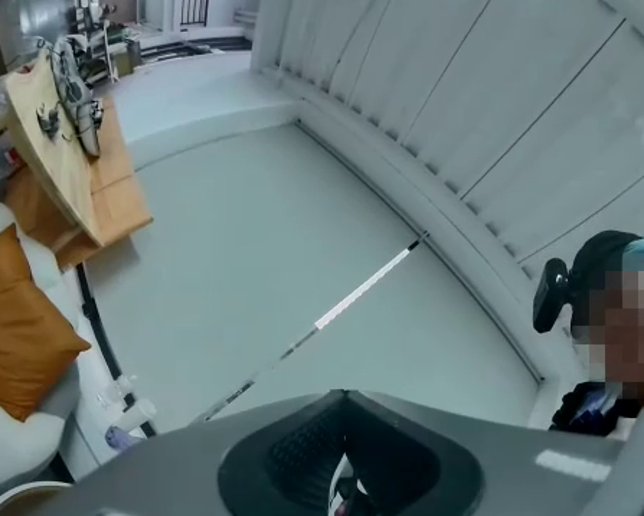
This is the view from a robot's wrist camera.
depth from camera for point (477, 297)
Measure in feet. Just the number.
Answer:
4.9
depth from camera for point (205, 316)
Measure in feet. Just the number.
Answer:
3.2
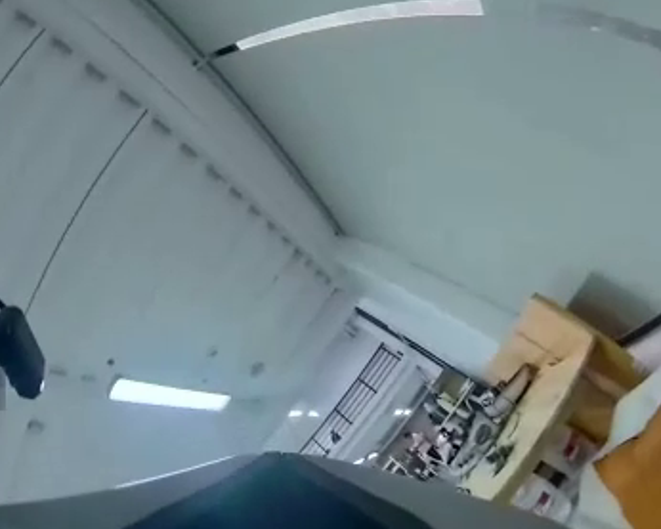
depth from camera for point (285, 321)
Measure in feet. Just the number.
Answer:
10.1
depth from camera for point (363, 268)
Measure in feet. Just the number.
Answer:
7.9
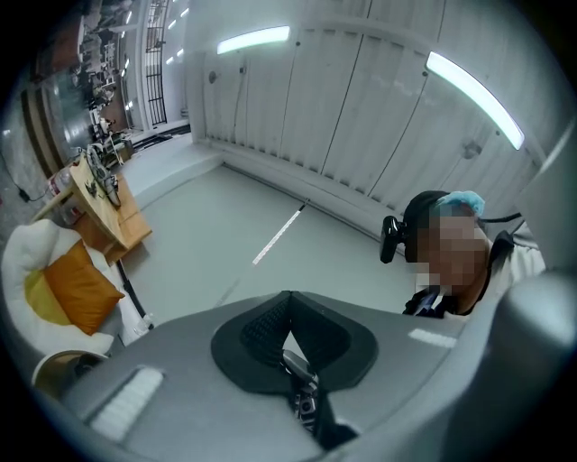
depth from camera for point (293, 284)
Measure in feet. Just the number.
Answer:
3.6
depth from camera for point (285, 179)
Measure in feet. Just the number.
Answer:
6.1
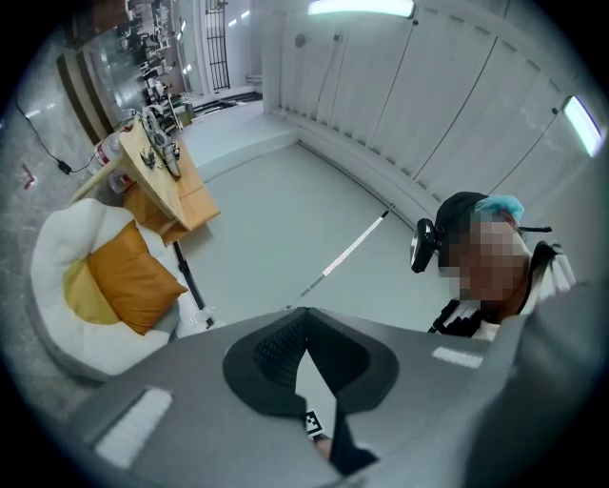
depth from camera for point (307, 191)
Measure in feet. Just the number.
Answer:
5.1
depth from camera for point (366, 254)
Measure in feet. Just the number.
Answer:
4.1
